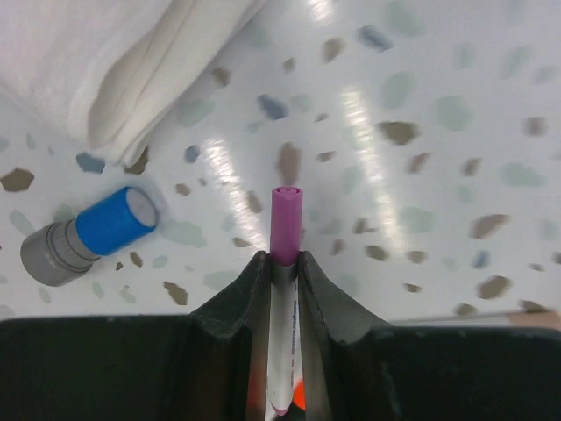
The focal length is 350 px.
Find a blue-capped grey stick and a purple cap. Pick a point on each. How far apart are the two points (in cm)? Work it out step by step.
Blue-capped grey stick: at (92, 232), depth ≈ 17.2 cm
Purple cap: at (286, 214), depth ≈ 13.4 cm
Gap in the image plane ≈ 9.8 cm
Depth gap = 17.2 - 13.4 = 3.8 cm
Distance = √(gap in the image plane² + depth gap²) = √(9.8² + 3.8²) = 10.5 cm
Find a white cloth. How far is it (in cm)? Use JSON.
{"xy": [131, 61], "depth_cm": 14.2}
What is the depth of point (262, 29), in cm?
16.4
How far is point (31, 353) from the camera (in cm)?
3.2
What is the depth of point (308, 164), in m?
0.184
